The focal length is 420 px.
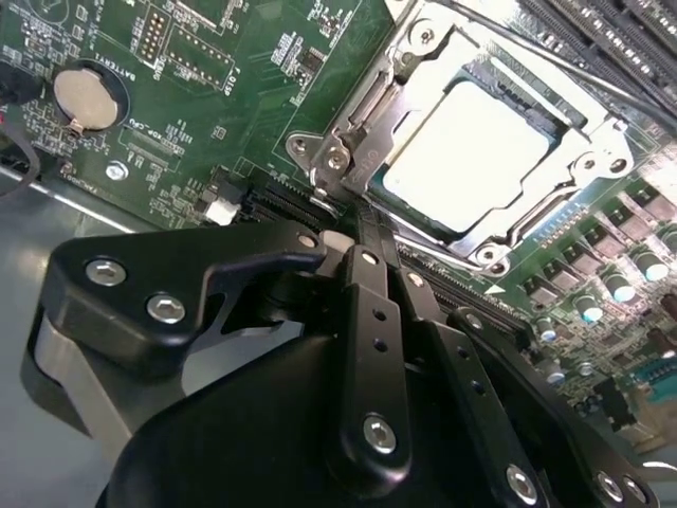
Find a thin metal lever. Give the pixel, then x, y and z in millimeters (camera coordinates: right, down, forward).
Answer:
(365,118), at (9, -42, 132)

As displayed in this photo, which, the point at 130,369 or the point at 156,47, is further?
the point at 156,47

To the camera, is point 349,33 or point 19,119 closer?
point 349,33

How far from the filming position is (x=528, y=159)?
136 millimetres

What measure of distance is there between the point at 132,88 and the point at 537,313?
0.184 metres

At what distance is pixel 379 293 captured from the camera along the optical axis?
0.105m

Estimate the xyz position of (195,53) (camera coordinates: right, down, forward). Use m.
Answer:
(-0.044, -0.062, 0.129)

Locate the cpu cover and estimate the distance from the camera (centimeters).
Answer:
(423, 54), 12.0 centimeters

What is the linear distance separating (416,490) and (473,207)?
106 mm

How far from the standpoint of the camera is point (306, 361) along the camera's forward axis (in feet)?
0.259

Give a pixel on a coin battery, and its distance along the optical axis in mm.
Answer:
(90, 95), 133 mm

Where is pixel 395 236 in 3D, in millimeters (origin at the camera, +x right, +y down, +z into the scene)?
(23, -6, 164)

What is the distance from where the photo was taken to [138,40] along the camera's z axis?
0.128m

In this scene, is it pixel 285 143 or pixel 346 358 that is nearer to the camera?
pixel 346 358

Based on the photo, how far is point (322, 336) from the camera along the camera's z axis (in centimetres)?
8.8

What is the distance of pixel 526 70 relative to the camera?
12.4cm

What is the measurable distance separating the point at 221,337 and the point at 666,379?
21.2 centimetres

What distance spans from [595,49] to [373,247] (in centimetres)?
8.6

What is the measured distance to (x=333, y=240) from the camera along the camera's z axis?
12.6 centimetres

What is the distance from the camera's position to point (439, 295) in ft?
0.583
